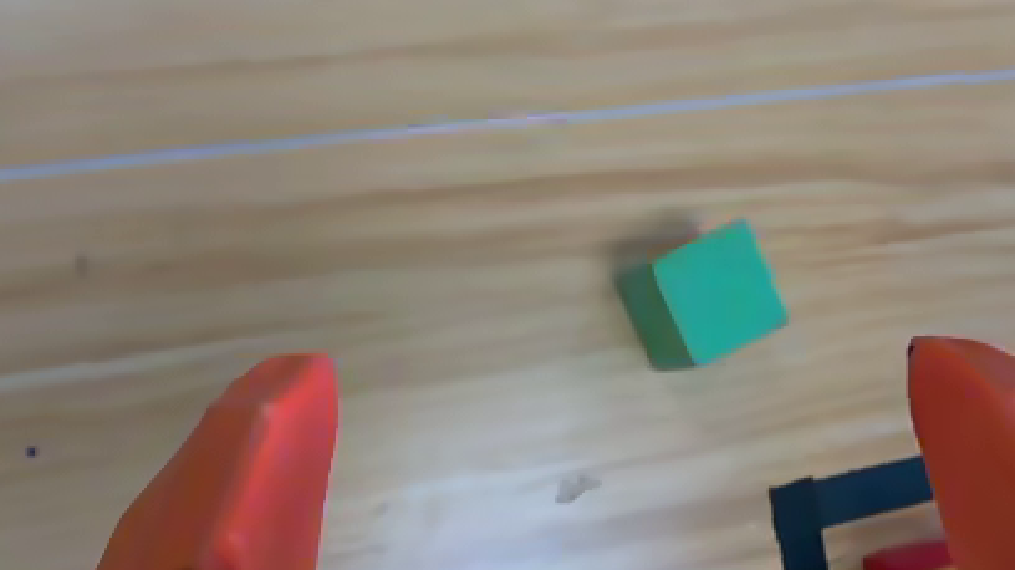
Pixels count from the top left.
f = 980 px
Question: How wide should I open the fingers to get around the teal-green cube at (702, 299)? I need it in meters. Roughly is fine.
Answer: 0.05 m

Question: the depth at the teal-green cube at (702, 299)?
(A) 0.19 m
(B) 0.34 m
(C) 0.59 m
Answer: (B) 0.34 m

